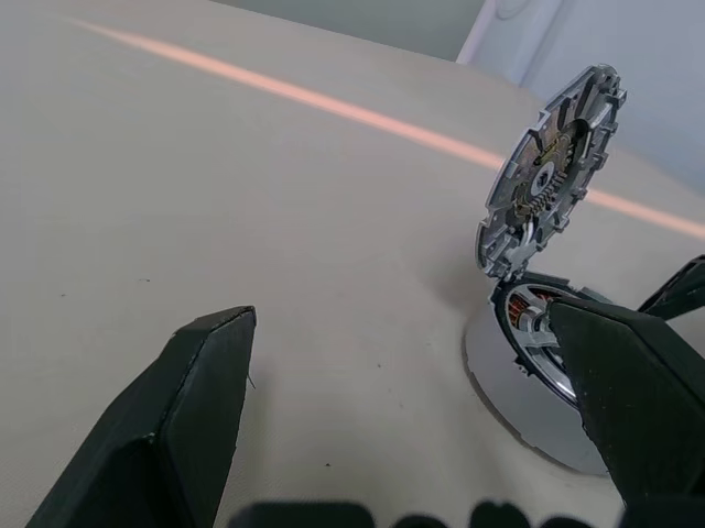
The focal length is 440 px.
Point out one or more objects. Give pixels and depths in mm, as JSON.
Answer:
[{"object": "lid", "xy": [548, 165], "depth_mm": 170}]

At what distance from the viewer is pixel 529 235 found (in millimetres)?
185

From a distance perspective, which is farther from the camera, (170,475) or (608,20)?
(608,20)

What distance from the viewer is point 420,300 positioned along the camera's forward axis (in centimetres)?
21.5

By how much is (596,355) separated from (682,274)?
5.50 inches

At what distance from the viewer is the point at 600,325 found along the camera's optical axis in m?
0.085

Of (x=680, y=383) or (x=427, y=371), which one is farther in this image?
(x=427, y=371)

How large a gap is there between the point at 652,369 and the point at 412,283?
0.156 metres

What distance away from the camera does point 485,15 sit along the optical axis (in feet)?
3.333

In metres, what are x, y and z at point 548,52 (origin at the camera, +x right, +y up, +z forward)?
(0.429, 0.476, 0.955)

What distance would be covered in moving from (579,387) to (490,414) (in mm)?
91

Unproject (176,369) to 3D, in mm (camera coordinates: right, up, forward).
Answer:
(-28, -16, 69)

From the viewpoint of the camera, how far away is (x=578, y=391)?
0.302 ft

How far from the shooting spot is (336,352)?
0.564 feet

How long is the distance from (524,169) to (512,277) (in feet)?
0.169

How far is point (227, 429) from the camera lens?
0.081 meters

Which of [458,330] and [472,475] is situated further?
[458,330]

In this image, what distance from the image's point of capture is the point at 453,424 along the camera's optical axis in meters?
0.164
